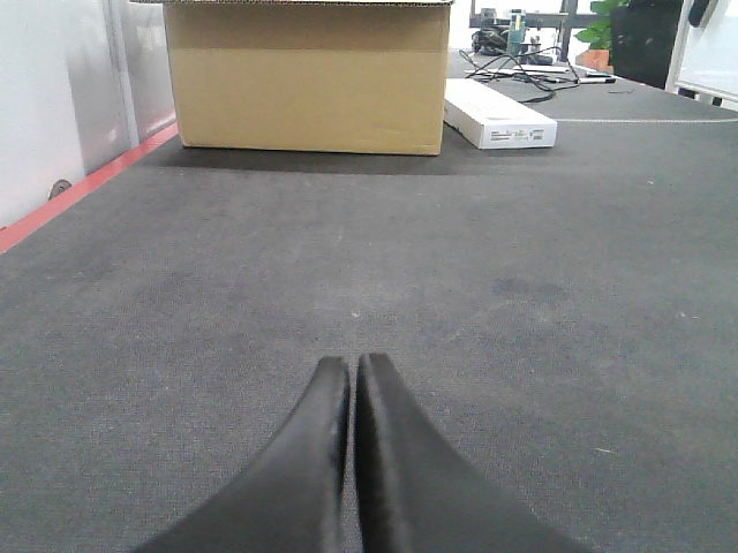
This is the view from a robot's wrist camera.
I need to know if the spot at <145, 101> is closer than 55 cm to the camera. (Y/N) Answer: N
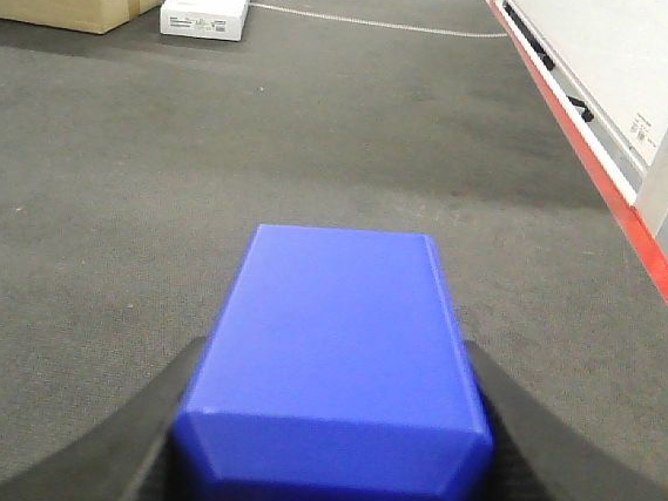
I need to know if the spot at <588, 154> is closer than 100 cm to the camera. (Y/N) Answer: Y
